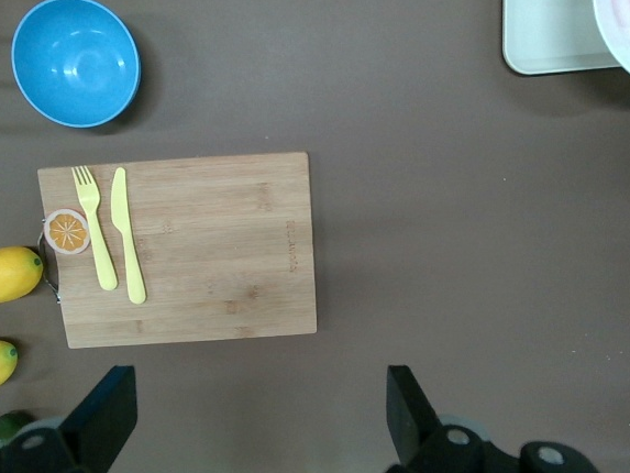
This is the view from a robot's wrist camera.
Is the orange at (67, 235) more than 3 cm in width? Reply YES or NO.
YES.
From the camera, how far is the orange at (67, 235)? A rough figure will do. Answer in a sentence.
The orange at (67, 235) has a depth from the camera of 53 cm.
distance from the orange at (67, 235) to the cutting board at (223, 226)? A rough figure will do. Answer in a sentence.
The vector from the orange at (67, 235) to the cutting board at (223, 226) has a length of 19 cm.
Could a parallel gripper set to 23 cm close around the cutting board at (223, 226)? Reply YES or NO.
NO.
